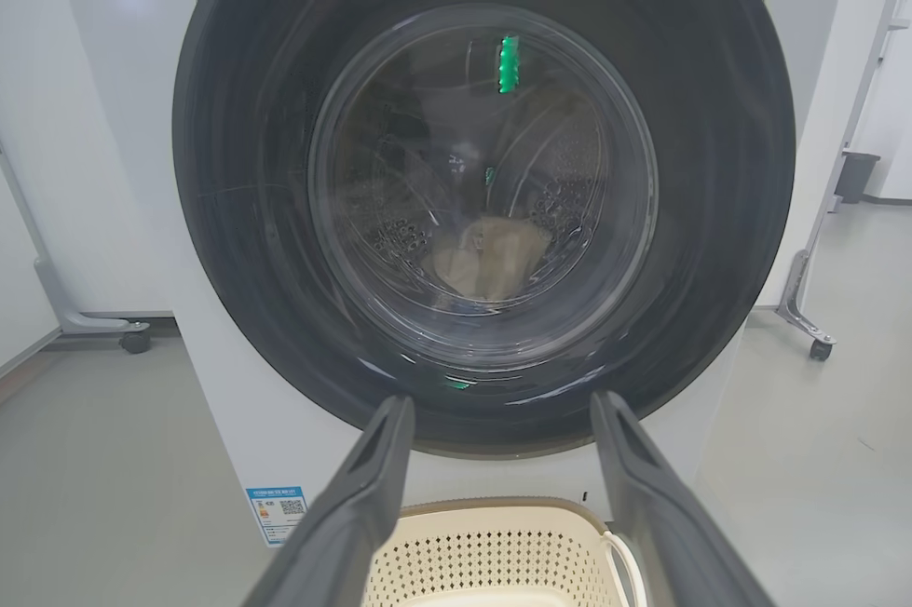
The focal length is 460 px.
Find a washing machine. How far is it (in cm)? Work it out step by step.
Location: (455, 152)
Opposite edges: (160, 272), (767, 272)
Size in pixels = 767 - 160 = 607 px
Physical size: about 53.5 cm
Depth = focal length * physical size / size in pixels = 460 * 53.5 / 607 = 40.5 cm
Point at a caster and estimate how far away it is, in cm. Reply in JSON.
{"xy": [136, 341], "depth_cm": 85.2}
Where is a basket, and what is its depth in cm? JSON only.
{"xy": [496, 597], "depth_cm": 53.7}
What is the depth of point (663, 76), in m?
0.350
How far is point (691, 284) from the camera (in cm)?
41.1
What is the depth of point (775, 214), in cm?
35.6
